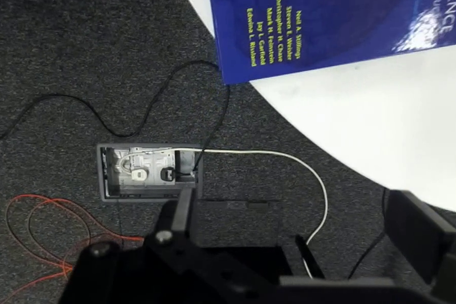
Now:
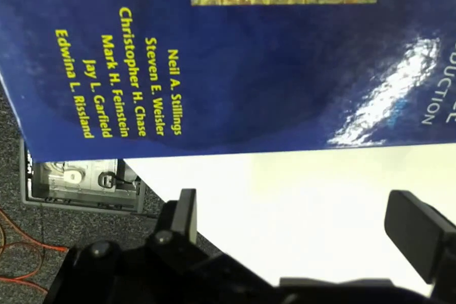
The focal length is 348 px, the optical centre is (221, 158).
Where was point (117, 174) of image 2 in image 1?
[176, 168]
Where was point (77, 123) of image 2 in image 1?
[249, 58]
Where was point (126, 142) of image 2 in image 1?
[271, 66]
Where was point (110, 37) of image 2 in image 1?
[270, 9]
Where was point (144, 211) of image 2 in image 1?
[204, 196]
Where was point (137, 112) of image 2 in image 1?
[279, 47]
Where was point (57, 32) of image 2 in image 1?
[247, 10]
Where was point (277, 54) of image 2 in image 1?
[348, 6]
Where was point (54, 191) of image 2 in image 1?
[124, 190]
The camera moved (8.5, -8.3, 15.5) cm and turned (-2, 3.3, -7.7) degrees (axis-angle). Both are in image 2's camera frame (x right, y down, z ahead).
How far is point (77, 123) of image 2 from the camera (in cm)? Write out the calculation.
Same point in image 1: (249, 58)
Lens distortion: small
With the camera's turn undone = (249, 58) rotated by (2, -3.3, 7.7) degrees = (243, 49)
Parallax in x = 243 - 77 = 166 px
Pixels from centre = 243 - 221 = 22 px
Depth = (focal length * move right - pixels from centre * move ahead) / parallax = (348 * 8.5 - 22 * 15.5) / 166 = (2958 - 341) / 166 = 2617 / 166 = 15.8 cm
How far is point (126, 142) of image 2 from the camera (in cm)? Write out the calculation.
Same point in image 1: (271, 66)
Lens distortion: small
With the camera's turn undone = (271, 66) rotated by (2, -3.3, 7.7) degrees = (264, 60)
Parallax in x = 264 - 126 = 138 px
Pixels from centre = 264 - 221 = 43 px
Depth = (focal length * move right - pixels from centre * move ahead) / parallax = (348 * 8.5 - 43 * 15.5) / 138 = (2958 - 666.5) / 138 = 2291.5 / 138 = 16.6 cm
